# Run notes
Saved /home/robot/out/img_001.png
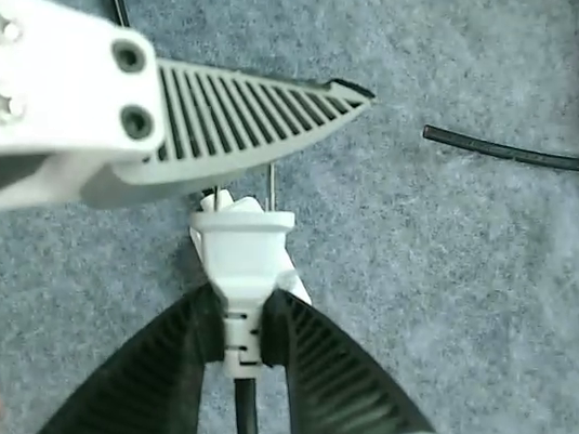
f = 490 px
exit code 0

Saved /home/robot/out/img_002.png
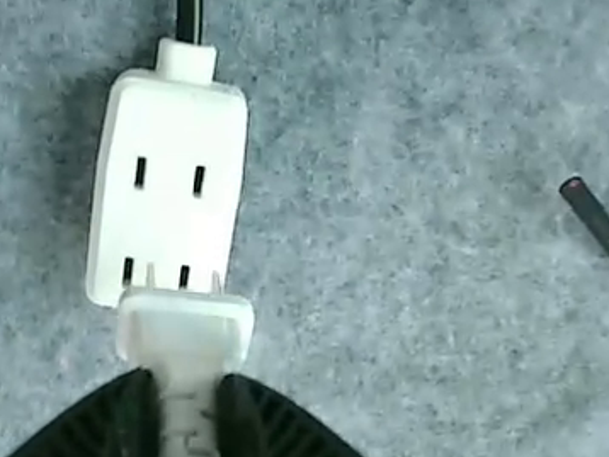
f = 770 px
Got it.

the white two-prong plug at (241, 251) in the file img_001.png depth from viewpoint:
13cm
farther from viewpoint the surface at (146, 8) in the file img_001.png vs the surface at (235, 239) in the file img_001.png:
the surface at (146, 8) in the file img_001.png
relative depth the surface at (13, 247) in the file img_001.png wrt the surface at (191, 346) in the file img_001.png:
11cm
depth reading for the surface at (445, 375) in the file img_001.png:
22cm
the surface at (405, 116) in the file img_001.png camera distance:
25cm
